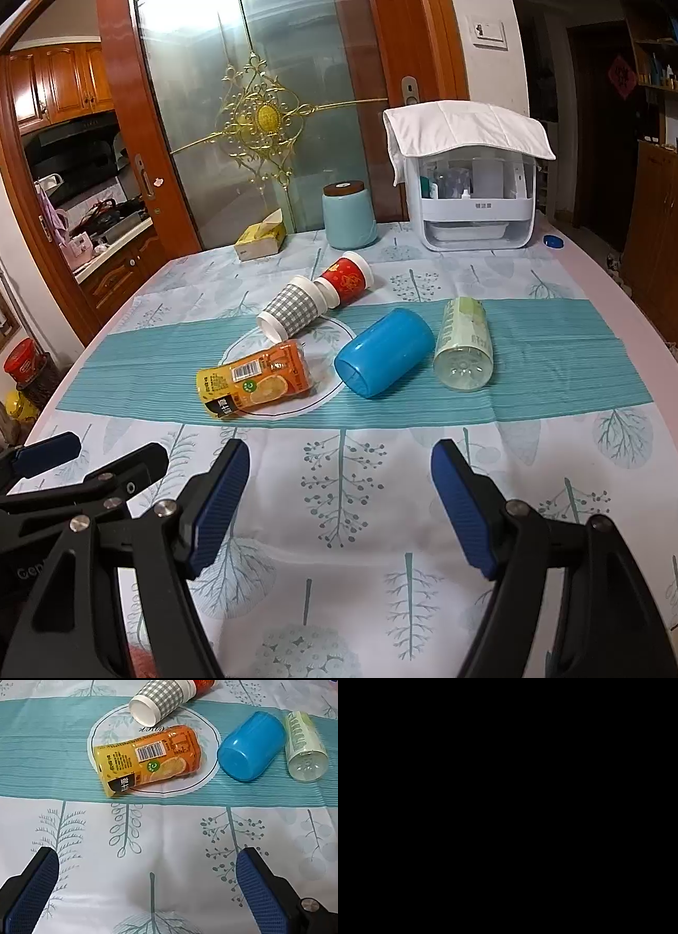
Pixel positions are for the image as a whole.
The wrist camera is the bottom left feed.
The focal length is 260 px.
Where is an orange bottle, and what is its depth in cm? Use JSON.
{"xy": [148, 759], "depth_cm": 29.8}
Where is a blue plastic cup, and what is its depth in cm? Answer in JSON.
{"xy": [252, 751], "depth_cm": 31.3}
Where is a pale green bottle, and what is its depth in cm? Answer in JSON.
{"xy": [303, 745], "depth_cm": 31.7}
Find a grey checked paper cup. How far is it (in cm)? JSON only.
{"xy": [160, 697], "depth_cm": 37.6}
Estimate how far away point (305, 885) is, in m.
0.255
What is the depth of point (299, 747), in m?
0.320
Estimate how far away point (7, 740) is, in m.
0.391
